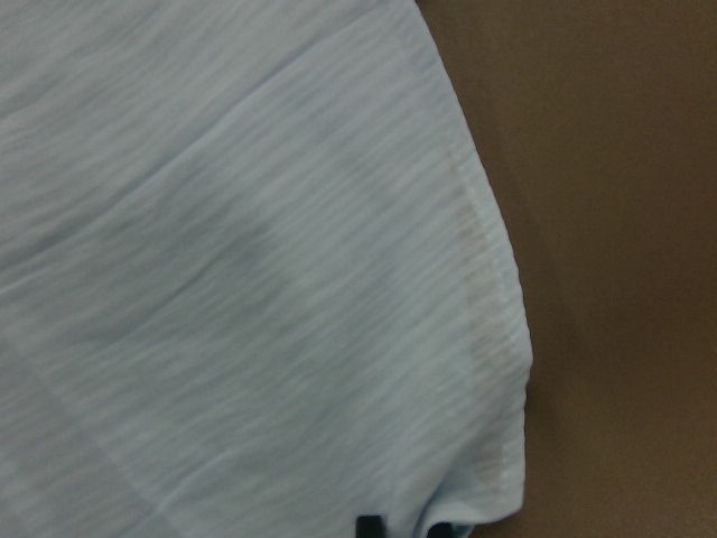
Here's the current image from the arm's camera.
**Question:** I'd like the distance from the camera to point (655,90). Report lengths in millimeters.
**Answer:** 166 mm.

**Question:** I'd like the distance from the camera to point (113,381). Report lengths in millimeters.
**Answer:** 153 mm.

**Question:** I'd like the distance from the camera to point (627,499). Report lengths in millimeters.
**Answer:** 156 mm.

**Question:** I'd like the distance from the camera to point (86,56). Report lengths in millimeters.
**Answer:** 160 mm.

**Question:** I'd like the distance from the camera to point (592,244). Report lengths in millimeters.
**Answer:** 162 mm.

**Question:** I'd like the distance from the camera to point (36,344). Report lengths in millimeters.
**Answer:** 151 mm.

